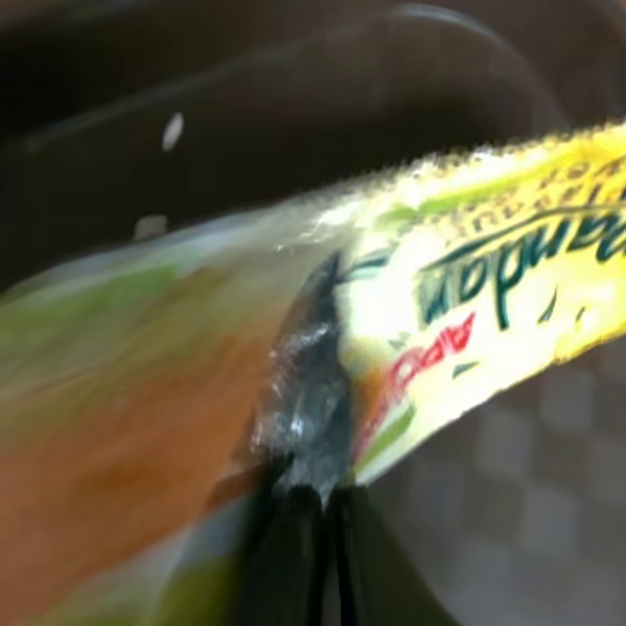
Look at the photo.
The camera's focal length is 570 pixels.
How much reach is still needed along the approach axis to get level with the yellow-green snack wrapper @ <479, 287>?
Roughly 3.3 centimeters.

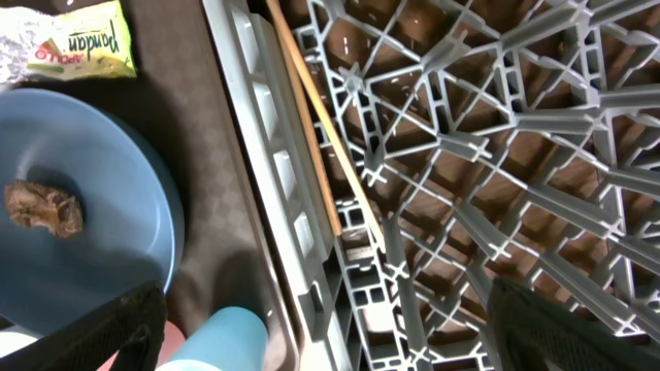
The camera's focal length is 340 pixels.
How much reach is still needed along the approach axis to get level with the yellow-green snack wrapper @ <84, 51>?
Roughly 21.4 centimeters.

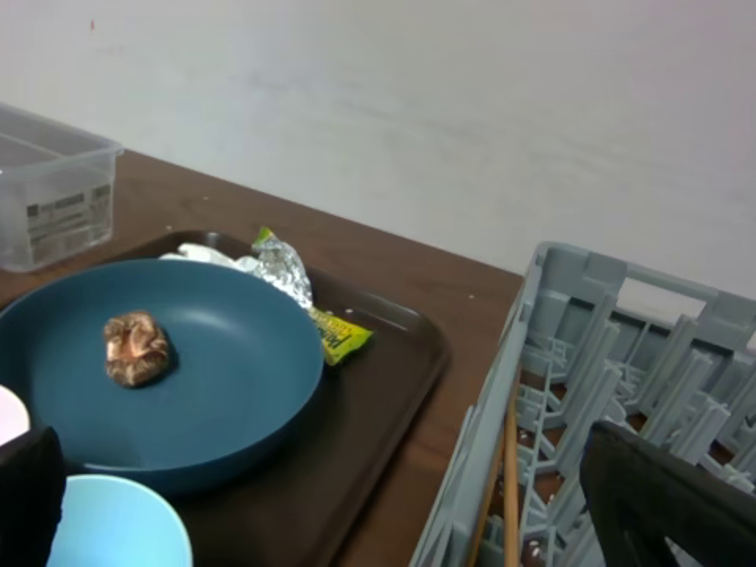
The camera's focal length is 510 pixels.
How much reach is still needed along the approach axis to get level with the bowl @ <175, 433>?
Roughly 17.2 centimeters.

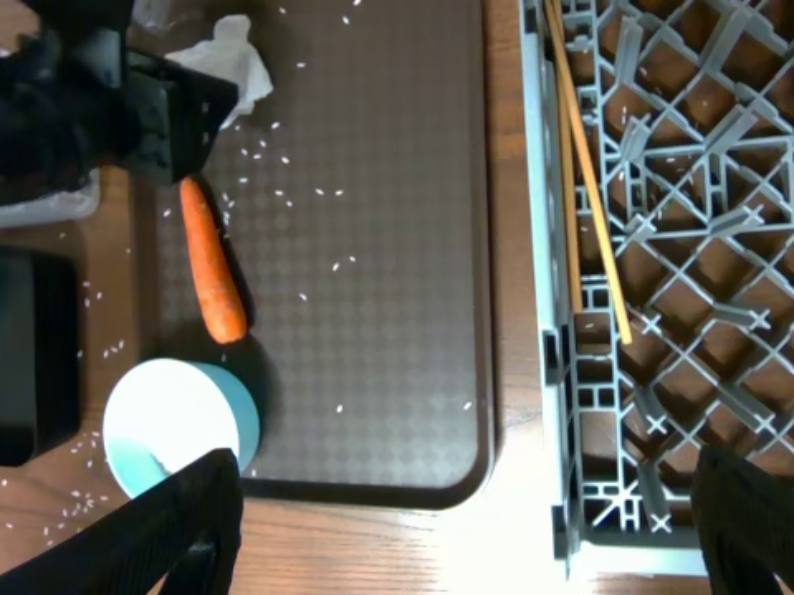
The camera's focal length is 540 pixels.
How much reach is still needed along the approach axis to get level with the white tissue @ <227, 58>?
Roughly 37.5 centimeters.

